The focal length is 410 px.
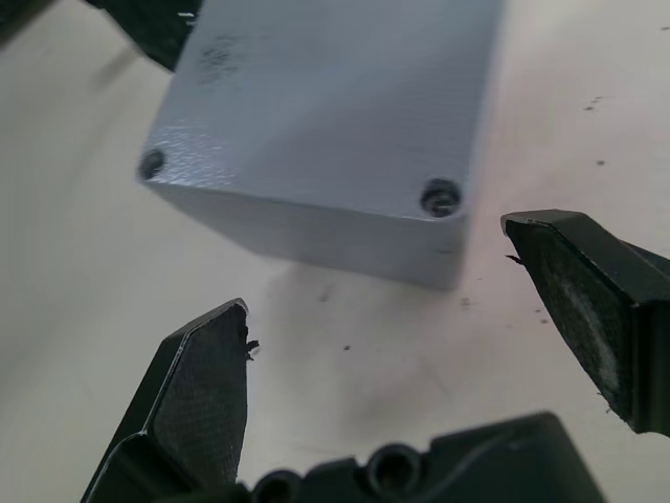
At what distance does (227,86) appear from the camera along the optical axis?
0.10 m

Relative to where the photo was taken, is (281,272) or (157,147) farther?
(281,272)

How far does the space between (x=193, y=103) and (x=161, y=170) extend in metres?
0.02

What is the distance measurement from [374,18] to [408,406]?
10.9cm

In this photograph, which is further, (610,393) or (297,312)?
(297,312)

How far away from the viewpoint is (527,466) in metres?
0.04

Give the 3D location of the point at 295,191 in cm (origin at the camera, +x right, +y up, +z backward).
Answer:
(-0.9, 1.3, -9.1)

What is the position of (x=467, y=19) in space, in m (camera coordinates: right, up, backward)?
(0.030, 0.052, -0.093)

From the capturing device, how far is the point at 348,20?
0.10m

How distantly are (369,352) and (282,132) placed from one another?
0.08m

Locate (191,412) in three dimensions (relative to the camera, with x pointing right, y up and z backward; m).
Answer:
(-0.026, -0.029, -0.073)

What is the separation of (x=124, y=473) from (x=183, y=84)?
90 millimetres

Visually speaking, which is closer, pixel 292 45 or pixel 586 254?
pixel 586 254

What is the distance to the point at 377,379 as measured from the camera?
5.22 inches

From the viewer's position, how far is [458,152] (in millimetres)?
84

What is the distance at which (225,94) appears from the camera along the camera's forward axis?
0.343ft

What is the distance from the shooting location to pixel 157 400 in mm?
69

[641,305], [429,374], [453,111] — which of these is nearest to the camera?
[641,305]

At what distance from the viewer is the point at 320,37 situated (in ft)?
0.34

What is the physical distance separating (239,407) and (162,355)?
0.02 m

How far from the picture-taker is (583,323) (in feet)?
0.25

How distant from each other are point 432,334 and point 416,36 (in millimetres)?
86

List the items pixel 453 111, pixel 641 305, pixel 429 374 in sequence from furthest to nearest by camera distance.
pixel 429 374 → pixel 453 111 → pixel 641 305
